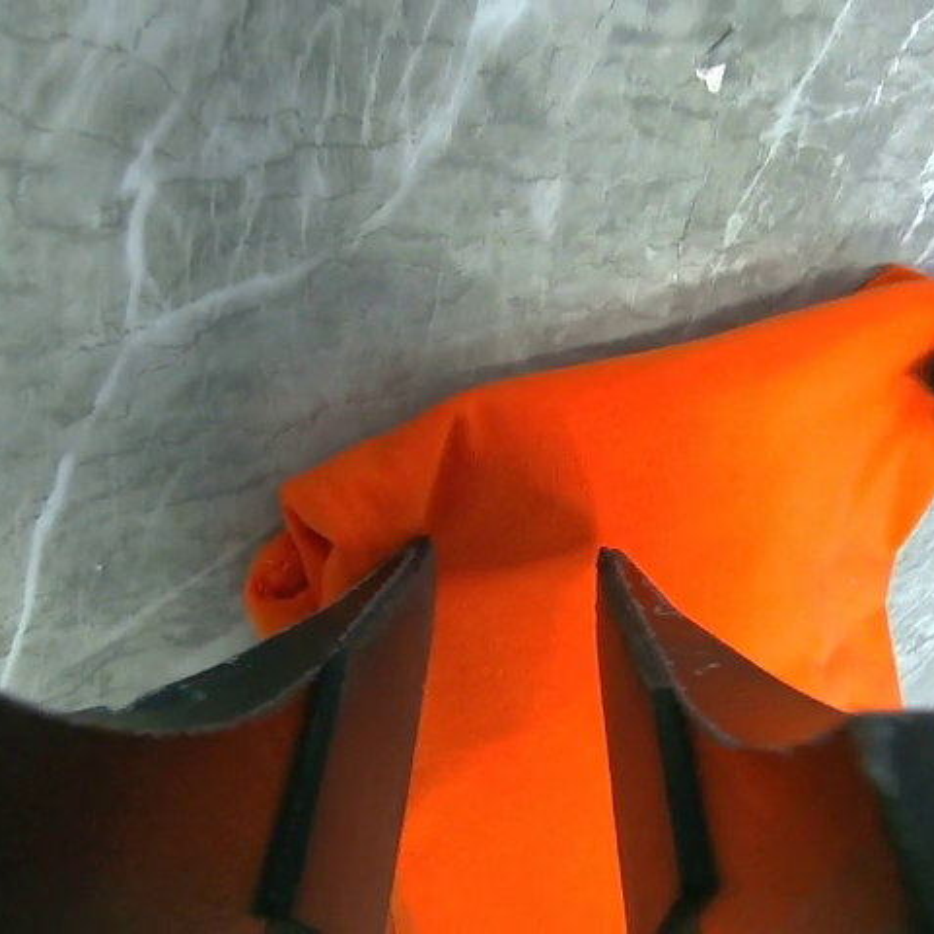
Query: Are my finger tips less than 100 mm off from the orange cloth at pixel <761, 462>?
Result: yes
